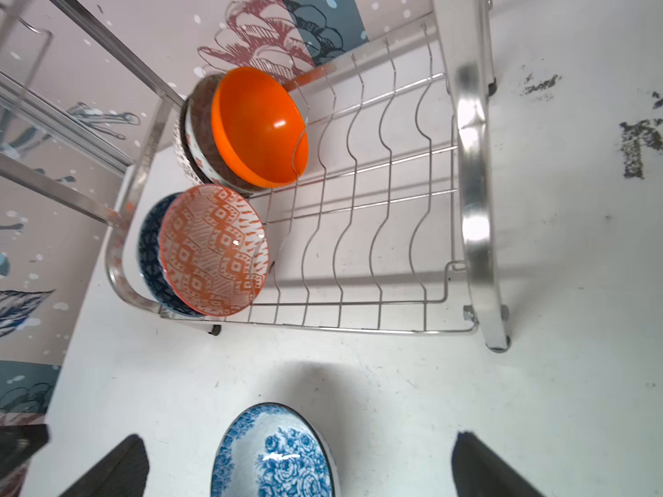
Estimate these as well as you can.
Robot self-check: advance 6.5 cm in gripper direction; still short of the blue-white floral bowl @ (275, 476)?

yep

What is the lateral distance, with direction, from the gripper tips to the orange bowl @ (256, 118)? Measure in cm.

4.1 cm to the left.

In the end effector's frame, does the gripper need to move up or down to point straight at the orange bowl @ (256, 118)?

In the gripper's frame, pointing straight at the orange bowl @ (256, 118) requires the gripper to move up.

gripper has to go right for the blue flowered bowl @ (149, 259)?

nope

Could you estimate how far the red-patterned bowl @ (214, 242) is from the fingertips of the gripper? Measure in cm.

Around 27.4 cm to the red-patterned bowl @ (214, 242).

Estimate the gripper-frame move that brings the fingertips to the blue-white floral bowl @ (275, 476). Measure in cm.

It's 2.1 cm to the left, 19.9 cm down and 11.4 cm forward.

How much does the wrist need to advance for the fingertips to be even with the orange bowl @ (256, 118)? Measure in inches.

About 11.7 in, forward only.

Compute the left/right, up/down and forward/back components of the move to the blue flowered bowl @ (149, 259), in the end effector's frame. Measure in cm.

Using the gripper's own axes, the move from the fingertips to the blue flowered bowl @ (149, 259) is 12.6 cm to the left, 2.4 cm down and 18.2 cm forward.

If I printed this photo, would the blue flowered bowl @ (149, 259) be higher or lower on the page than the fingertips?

In the photo, the blue flowered bowl @ (149, 259) appears higher than the fingertips.

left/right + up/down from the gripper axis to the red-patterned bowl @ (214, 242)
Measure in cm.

To line the gripper up with the red-patterned bowl @ (214, 242) in its own frame, it should move 9.0 cm to the left and 3.9 cm down.

